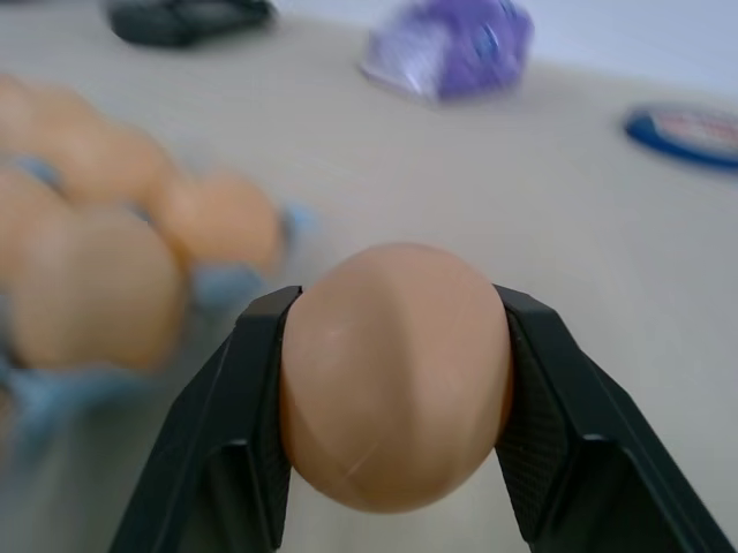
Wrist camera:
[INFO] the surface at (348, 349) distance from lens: 0.07 m
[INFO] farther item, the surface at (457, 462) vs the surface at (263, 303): the surface at (263, 303)
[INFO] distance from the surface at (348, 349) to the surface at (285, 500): 0.03 m
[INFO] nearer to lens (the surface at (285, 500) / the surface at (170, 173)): the surface at (285, 500)
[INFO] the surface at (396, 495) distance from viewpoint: 0.06 m
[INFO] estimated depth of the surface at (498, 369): 0.07 m
